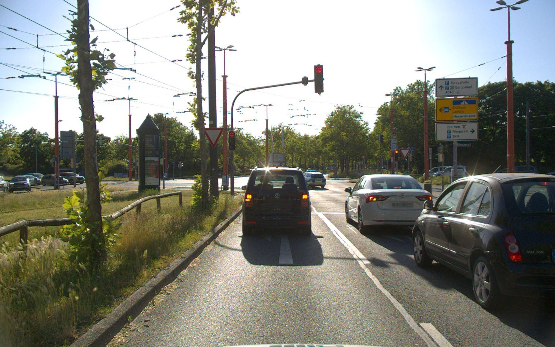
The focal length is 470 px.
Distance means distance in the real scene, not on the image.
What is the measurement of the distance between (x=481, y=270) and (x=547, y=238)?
0.84m

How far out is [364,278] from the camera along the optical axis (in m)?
6.78

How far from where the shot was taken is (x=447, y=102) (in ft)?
83.5

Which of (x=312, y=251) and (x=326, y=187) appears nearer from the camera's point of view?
(x=312, y=251)

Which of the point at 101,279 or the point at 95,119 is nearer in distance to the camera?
the point at 101,279

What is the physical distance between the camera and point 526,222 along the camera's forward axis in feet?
16.7

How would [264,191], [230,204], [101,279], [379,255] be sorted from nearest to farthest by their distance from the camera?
[101,279] → [379,255] → [264,191] → [230,204]

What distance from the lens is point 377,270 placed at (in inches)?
288

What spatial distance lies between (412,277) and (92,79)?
5363 mm

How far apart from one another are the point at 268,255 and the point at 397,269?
2.44 meters

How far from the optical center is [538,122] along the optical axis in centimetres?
6458

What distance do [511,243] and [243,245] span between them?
229 inches

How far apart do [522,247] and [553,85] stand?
78.2 m

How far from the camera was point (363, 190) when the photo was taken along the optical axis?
12361 millimetres

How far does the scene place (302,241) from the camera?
1047cm

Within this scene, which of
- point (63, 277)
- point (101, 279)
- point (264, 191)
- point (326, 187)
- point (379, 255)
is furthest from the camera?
point (326, 187)

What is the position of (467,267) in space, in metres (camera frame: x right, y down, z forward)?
(2.42, 1.21, 6.08)

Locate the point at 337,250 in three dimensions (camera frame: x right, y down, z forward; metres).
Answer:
(1.10, 1.51, 9.28)

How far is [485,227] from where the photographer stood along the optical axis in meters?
5.49

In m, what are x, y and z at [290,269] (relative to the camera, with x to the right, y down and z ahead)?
(0.13, 1.51, 7.49)

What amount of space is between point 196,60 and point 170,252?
8.91 metres

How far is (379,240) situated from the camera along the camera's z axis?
11.0 metres

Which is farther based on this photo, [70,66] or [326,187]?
[326,187]
